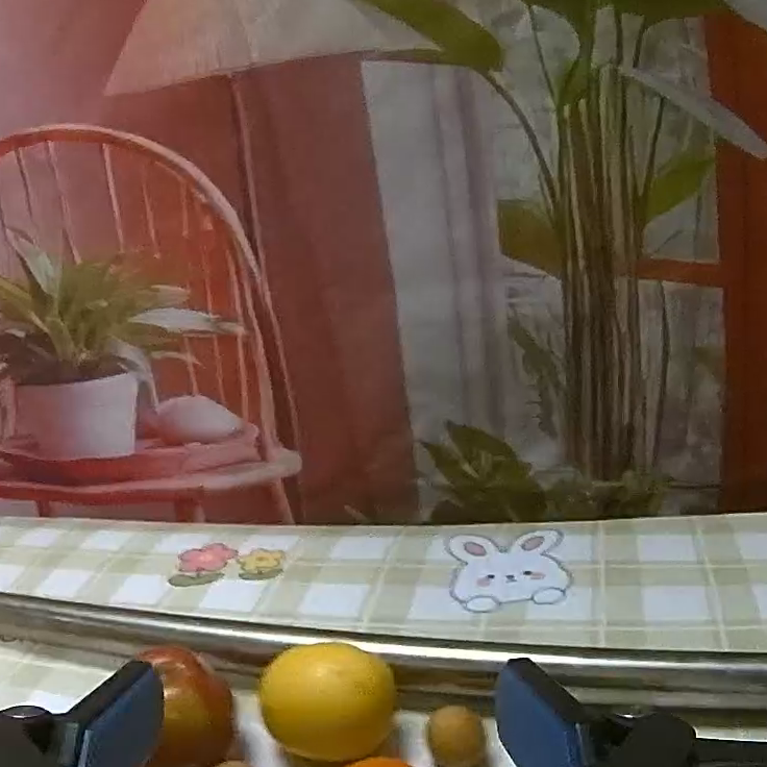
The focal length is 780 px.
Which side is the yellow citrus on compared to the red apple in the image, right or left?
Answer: Right.
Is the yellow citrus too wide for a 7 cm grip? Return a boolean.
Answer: False
